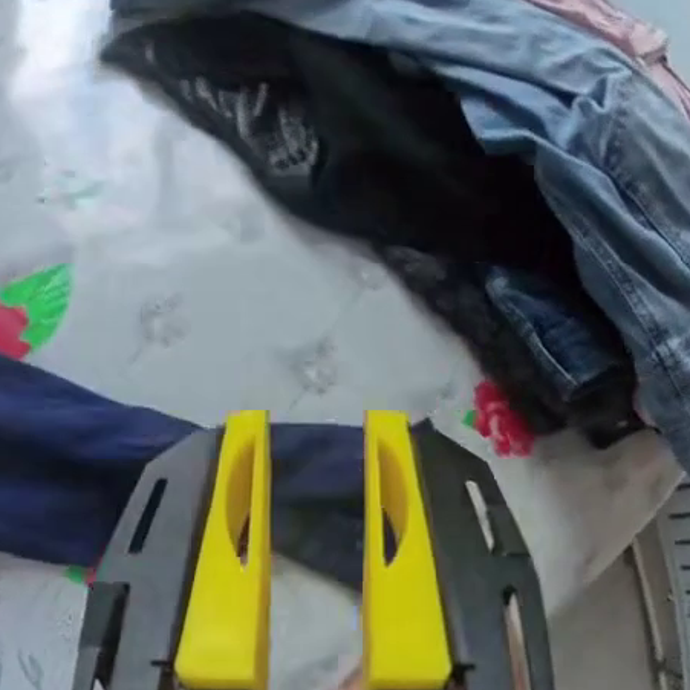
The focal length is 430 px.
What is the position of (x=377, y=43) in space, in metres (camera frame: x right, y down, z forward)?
(0.038, -0.284, 0.361)

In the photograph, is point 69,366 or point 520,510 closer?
point 69,366

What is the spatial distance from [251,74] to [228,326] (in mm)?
303

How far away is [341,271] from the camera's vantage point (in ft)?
1.26

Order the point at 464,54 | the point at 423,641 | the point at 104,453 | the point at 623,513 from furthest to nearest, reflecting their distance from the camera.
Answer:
the point at 623,513, the point at 464,54, the point at 104,453, the point at 423,641

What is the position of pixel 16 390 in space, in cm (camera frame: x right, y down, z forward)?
(-21.4, 2.2, 23.0)

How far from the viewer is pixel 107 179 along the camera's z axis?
33.7cm

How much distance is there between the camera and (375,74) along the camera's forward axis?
0.38 meters

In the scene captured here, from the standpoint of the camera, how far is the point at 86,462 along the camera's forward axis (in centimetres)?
23.2

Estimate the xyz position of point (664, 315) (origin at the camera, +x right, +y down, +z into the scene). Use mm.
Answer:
(217, -28, 254)

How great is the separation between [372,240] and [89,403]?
0.918 feet

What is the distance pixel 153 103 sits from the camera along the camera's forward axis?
392 mm

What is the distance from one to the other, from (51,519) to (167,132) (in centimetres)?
36.2

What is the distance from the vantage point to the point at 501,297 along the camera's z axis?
356mm

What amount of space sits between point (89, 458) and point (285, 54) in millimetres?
447

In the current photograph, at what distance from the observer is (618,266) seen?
0.867ft

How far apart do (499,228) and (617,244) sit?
0.375 ft

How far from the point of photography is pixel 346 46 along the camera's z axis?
392 millimetres

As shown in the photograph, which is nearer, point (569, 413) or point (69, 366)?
point (69, 366)

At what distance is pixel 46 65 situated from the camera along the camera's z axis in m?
0.37

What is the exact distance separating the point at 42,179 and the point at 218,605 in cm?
40.2

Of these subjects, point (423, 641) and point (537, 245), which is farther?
point (537, 245)

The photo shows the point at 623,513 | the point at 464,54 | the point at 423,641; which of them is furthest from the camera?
the point at 623,513
